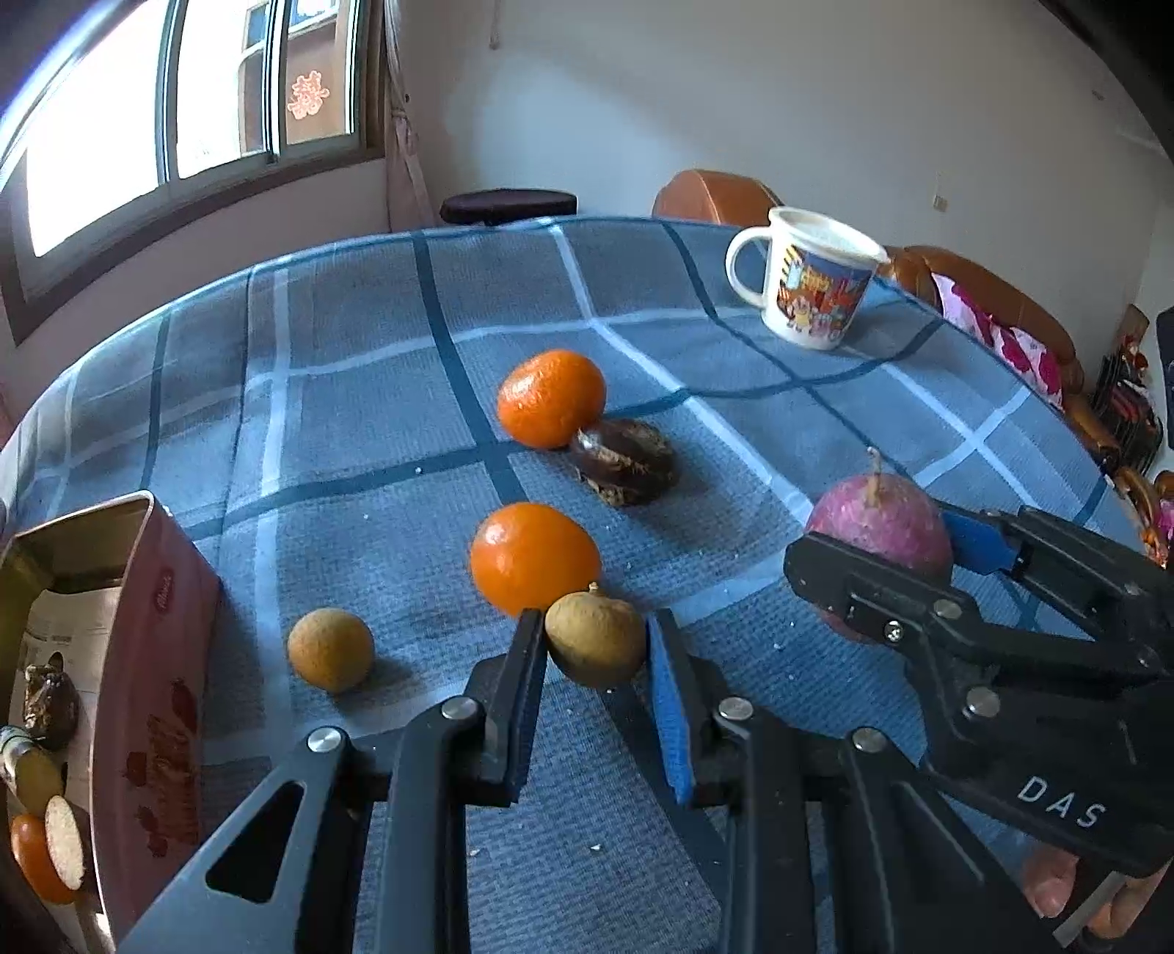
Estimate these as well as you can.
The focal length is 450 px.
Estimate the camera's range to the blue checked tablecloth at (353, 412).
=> The image puts the blue checked tablecloth at (353, 412) at a depth of 20.4 centimeters.
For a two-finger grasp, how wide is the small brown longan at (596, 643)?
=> The small brown longan at (596, 643) is approximately 2.5 centimeters in width.
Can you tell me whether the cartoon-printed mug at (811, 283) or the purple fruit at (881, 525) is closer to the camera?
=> In the comparison between the cartoon-printed mug at (811, 283) and the purple fruit at (881, 525), the closer to the camera is the purple fruit.
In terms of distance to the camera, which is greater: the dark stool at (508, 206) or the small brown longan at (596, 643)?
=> Checking the dark stool at (508, 206) against the small brown longan at (596, 643), the farther from the camera turns out to be the dark stool.
